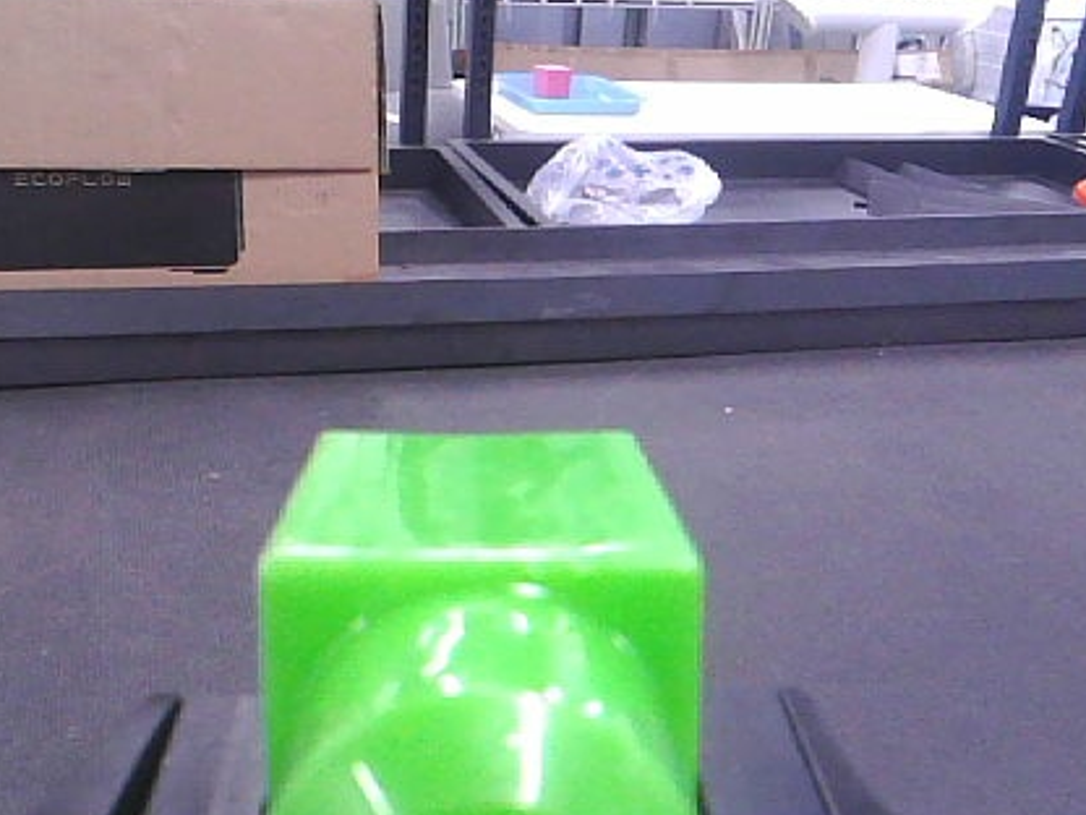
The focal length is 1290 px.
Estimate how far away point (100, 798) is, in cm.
9.6
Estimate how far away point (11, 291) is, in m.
0.911
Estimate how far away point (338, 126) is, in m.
0.953
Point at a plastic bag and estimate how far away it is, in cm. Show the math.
Location: (599, 181)
Edge pixels: (531, 180), (719, 180)
Size in the image = 719 - 531 = 188 px
Actual size ≈ 25.6 cm
Distance = focal length * actual size / size in the image = 1290 * 25.6 / 188 = 175.7 cm
